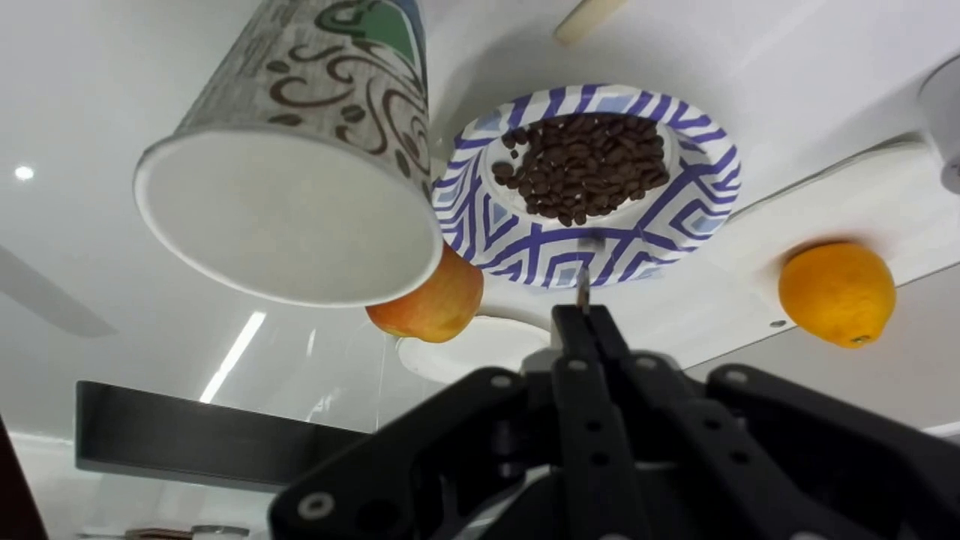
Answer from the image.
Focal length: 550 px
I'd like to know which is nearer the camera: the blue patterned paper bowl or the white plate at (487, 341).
the blue patterned paper bowl

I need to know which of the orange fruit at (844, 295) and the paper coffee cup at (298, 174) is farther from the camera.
the orange fruit

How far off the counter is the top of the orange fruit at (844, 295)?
about 68 millimetres

